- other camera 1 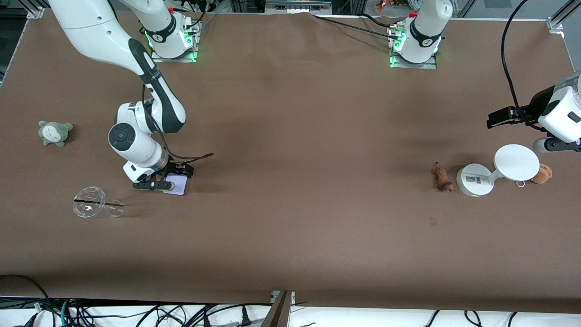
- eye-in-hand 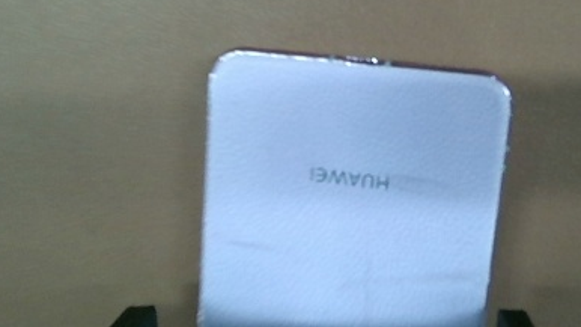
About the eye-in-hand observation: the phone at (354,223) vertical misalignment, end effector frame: up by 0.033 meters
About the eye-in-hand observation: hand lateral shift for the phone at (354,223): right by 0.006 meters
